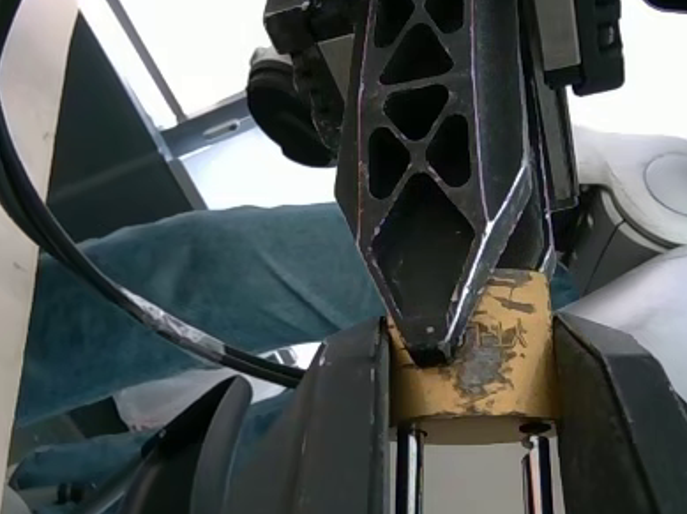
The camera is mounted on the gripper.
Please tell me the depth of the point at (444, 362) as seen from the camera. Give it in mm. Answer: 86 mm
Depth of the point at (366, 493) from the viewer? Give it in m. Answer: 0.063 m
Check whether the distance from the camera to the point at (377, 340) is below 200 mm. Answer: yes
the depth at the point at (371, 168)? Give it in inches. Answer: 3.9 in
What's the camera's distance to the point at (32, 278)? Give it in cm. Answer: 29.3 cm
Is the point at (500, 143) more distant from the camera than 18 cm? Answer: no
